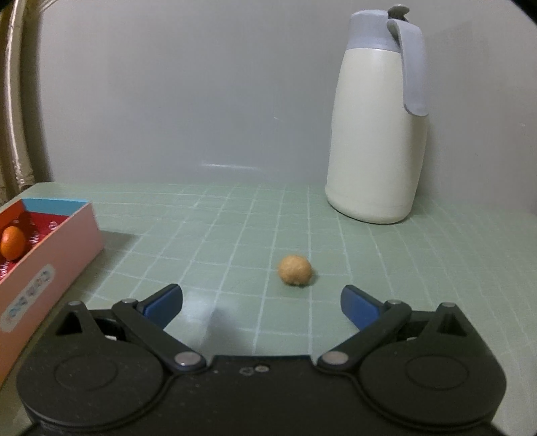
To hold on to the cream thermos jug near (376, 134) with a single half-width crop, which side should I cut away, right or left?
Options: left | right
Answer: left
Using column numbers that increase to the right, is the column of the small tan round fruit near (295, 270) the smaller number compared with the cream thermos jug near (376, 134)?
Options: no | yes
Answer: yes
